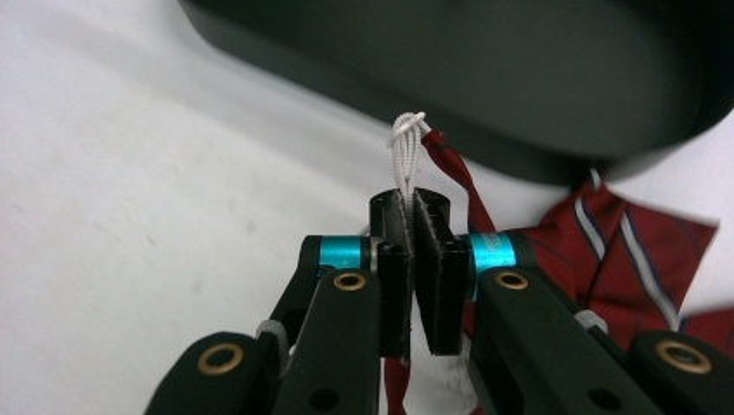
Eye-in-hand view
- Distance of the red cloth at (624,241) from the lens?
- ~15.1 cm.
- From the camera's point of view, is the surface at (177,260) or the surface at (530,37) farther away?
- The surface at (530,37).
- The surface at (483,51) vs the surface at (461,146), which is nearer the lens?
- The surface at (461,146).
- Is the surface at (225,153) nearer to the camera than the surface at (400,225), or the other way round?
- The surface at (400,225).
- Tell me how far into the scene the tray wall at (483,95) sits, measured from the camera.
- ~18.4 cm.
